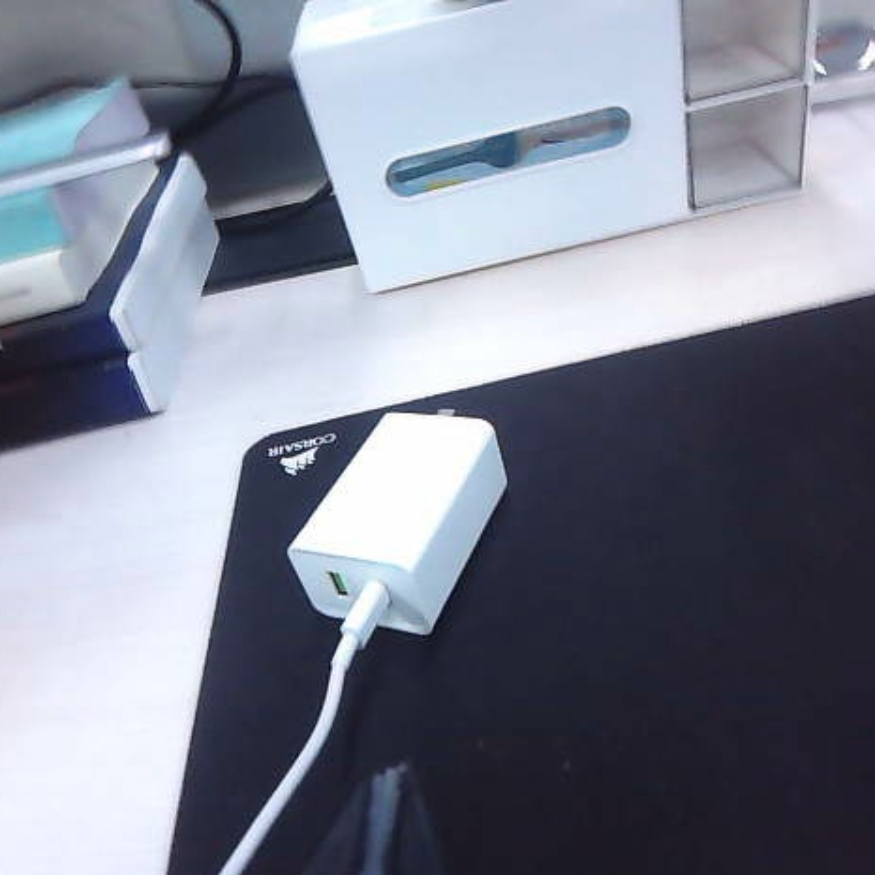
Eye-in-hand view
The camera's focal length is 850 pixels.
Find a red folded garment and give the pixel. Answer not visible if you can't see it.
not visible
Find the white charger. Give the pixel, then the depth in centimetres. Answer not visible if you can't see it.
(x=400, y=521), 26.1 cm
